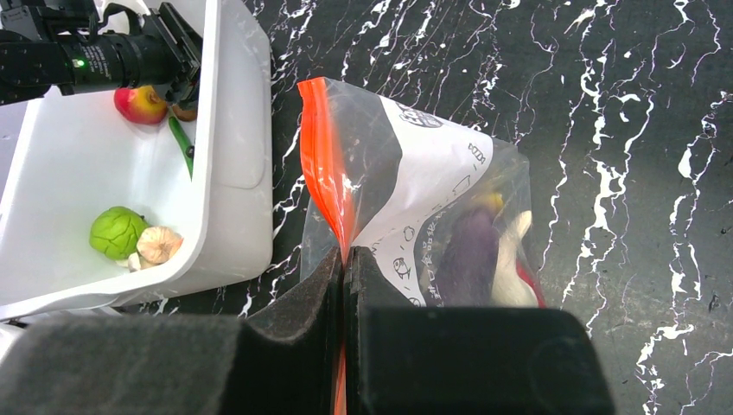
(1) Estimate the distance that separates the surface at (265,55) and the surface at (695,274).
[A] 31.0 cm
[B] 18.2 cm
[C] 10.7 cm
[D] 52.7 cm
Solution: [D]
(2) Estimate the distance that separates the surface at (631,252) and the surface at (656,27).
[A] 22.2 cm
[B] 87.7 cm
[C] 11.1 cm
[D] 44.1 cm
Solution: [A]
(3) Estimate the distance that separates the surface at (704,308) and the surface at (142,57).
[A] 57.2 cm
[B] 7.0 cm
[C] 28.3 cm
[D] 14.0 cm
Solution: [A]
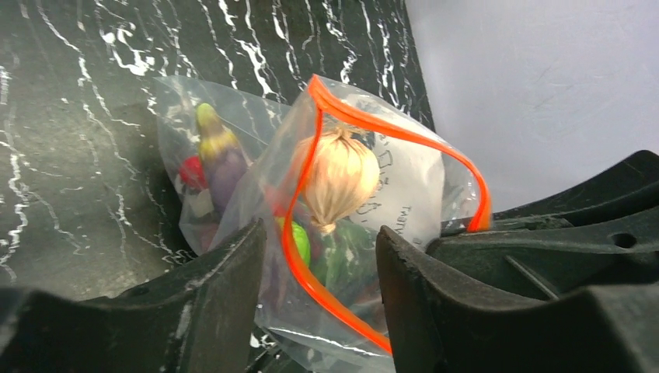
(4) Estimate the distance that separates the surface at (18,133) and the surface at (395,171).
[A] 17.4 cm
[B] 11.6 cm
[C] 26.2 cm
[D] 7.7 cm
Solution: [C]
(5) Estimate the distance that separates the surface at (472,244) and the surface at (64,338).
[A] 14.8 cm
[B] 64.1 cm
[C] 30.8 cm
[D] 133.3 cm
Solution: [A]
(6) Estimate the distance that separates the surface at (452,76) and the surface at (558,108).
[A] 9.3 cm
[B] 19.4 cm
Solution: [B]
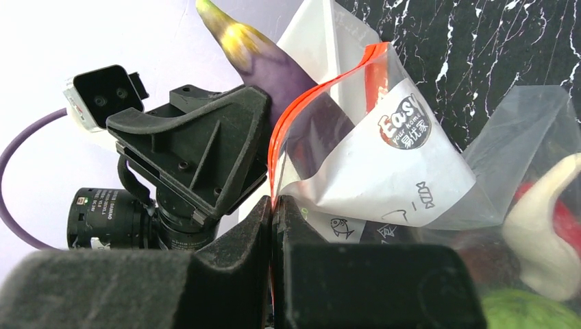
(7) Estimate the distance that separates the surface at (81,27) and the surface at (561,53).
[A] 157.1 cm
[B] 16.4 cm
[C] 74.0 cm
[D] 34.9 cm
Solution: [C]
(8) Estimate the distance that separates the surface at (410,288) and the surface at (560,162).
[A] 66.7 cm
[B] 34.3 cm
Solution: [B]
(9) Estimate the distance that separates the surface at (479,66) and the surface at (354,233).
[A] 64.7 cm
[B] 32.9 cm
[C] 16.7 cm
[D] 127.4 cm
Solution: [B]
